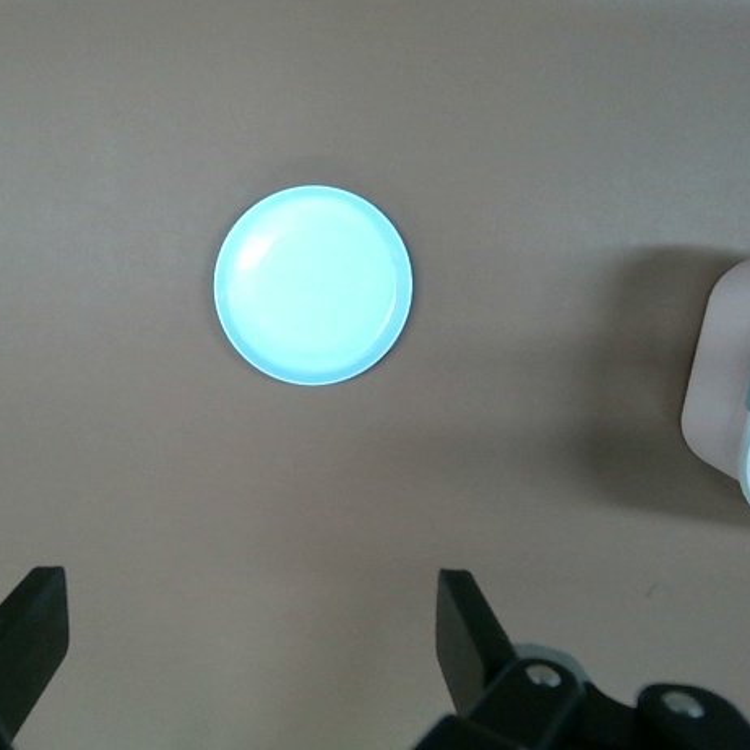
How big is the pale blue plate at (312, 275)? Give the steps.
Physical size ≈ 18.6 cm
Edges: (313, 185), (313, 383)
Size in the image = 383 − 185 = 198 px
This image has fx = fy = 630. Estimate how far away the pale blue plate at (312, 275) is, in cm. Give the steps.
Distance = focal length × physical size ÷ size in the image = 630 × 18.6 ÷ 198 = 59.2 cm
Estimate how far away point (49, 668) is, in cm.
14.2
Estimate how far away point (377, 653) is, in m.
0.655
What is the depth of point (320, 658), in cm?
66.0
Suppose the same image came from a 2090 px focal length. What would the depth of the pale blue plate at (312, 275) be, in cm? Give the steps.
Distance = focal length × physical size ÷ size in the image = 2090 × 18.6 ÷ 198 = 196.3 cm
